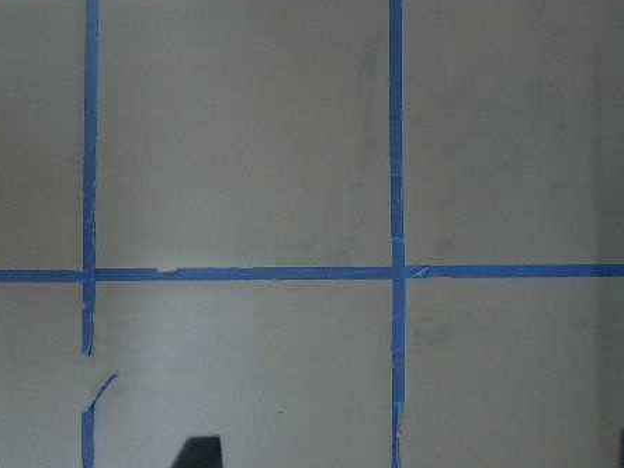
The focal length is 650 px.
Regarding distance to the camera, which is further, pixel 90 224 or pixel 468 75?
pixel 90 224

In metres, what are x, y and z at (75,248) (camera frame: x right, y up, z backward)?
(-0.188, -0.011, -0.541)

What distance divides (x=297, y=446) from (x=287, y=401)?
0.036 meters

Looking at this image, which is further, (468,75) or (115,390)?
(115,390)

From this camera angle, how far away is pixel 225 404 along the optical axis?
0.532 m

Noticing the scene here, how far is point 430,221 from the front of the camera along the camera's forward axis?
1.675 feet

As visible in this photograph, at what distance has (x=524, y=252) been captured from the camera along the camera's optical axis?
50.3 cm

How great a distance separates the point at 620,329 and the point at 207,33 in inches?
15.96

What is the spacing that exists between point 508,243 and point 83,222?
339 millimetres

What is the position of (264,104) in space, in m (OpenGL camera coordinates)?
(-0.037, 0.104, -0.522)

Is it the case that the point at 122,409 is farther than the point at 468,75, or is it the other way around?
the point at 122,409

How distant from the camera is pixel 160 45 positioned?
530 mm

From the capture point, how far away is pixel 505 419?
0.509m

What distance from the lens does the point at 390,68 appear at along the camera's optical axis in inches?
20.10

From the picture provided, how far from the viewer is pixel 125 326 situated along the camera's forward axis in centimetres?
53.9

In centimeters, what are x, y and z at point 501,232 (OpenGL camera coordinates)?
(15.0, 0.1, -50.5)

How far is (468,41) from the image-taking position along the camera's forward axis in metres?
0.503

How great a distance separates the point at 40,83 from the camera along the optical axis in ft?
1.774

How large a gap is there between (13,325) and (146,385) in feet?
0.387

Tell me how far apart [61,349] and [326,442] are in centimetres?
22.5

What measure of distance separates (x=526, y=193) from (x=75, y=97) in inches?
14.54
